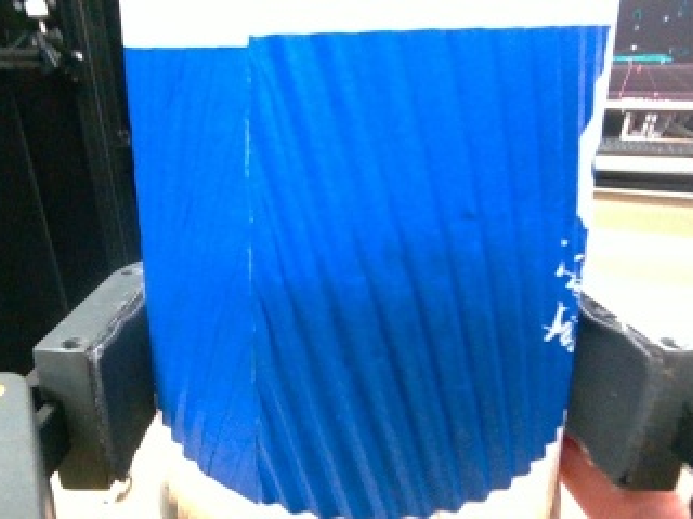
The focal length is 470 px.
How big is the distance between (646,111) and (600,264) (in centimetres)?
53.6

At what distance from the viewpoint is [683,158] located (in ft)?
4.222

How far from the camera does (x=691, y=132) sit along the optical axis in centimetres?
149.6

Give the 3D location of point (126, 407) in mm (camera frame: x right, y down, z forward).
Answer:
(-34, 23, 71)

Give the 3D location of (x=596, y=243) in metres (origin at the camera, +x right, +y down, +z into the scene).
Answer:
(0.679, -0.044, 1.338)

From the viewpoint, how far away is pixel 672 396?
0.068 meters

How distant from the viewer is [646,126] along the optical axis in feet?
5.000

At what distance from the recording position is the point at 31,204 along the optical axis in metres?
1.067

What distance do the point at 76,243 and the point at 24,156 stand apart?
0.259 m

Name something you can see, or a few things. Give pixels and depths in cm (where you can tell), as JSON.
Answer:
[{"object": "monitor", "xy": [685, 55], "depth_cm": 143.1}, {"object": "blue paper cup", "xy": [371, 271]}]

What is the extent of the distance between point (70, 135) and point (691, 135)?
5.823 feet

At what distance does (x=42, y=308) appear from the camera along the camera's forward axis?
113.2cm

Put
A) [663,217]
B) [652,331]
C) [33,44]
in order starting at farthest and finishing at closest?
[663,217] > [33,44] > [652,331]

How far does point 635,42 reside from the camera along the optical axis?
1450mm

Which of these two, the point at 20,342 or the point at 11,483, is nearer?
the point at 11,483

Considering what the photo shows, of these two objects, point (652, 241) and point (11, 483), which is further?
point (652, 241)

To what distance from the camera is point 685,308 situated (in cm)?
132.9

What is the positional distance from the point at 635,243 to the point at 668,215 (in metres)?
0.099
